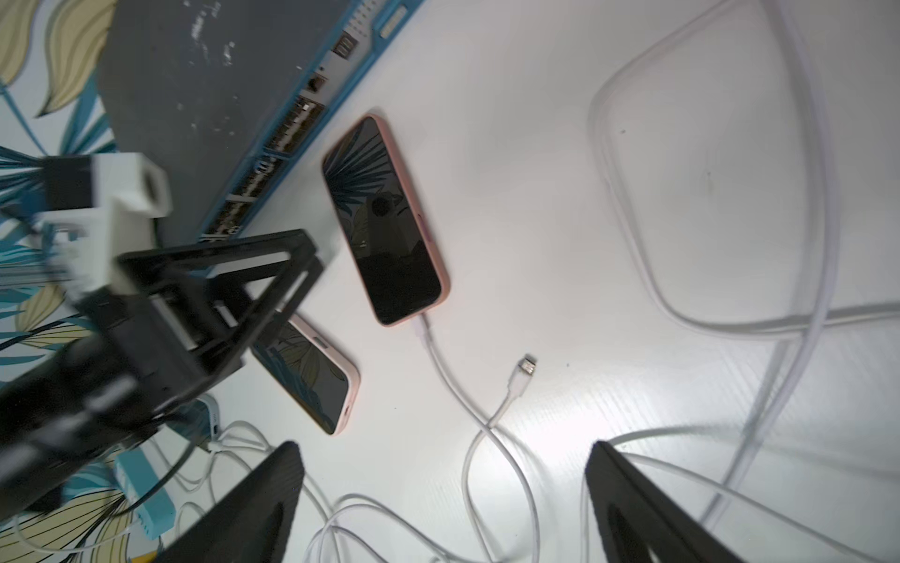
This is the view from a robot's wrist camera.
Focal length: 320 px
<question>Looking at the image, is the pink-cased phone at (398, 165) situated on the gripper's left or right?</question>
<answer>Left.</answer>
